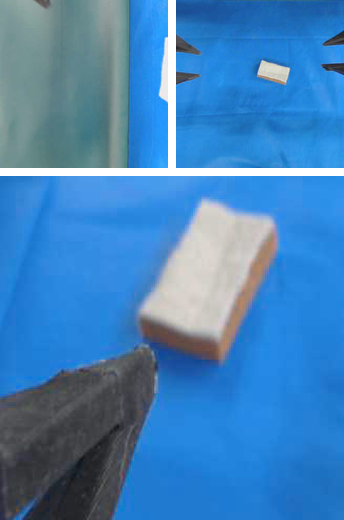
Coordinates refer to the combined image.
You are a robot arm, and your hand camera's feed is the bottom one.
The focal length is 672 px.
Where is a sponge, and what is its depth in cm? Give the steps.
Position in the image: (211, 280)
Edges: (168, 258), (253, 299)
Size in the image = sqrt((253 - 168)^2 + (299 - 258)^2) = 94 px
Physical size: about 6.3 cm
Distance = focal length * physical size / size in the image = 672 * 6.3 / 94 = 45.0 cm
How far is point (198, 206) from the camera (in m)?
0.47
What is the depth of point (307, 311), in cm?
46.1
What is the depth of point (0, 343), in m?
0.44
